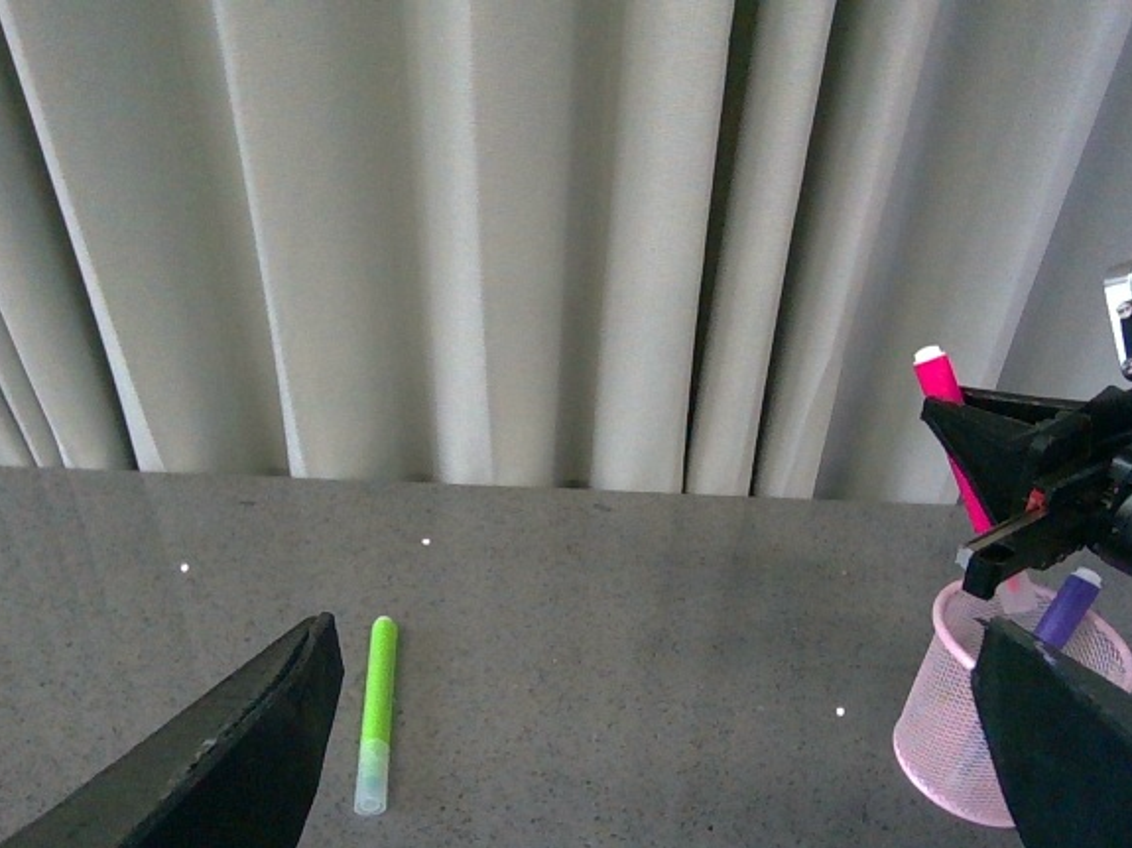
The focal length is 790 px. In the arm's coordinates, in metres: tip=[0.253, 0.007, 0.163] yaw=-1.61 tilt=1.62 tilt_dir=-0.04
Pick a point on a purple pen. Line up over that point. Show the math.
Purple pen: pixel (1079, 589)
Where the gripper would land: below the picture
Gap right in the picture ≈ 0.246 m
Gap up in the picture ≈ 0.237 m
Picture right, in the arm's axes = (cos(yaw), sin(yaw)) = (cos(-1.61), sin(-1.61)) = (-0.039, -0.999)
Picture up, in the arm's axes = (-sin(yaw), cos(yaw)) = (0.999, -0.039)
Move = gap right · picture right + gap up · picture up = 0.246 · (-0.039, -0.999) + 0.237 · (0.999, -0.039) = (0.227, -0.255) m
Target = tip + move = (0.253, 0.007) + (0.227, -0.255) = (0.480, -0.248) m
Distance to move = √(0.227² + (-0.255)²) = 0.341 m
Already lined up (within 0.02 m)? 0.341 ≥ 0.02, so no
